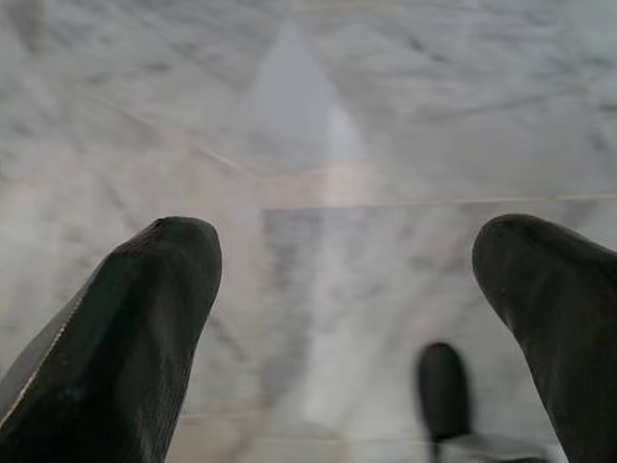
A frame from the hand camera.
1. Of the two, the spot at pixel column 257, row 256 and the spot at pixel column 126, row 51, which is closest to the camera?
The spot at pixel column 257, row 256
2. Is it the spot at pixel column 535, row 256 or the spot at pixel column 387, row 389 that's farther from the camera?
The spot at pixel column 387, row 389
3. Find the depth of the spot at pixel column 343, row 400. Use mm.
Around 691 mm
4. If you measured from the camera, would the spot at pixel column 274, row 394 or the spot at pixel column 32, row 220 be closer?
The spot at pixel column 274, row 394
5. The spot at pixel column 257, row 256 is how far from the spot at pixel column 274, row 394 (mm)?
Around 193 mm
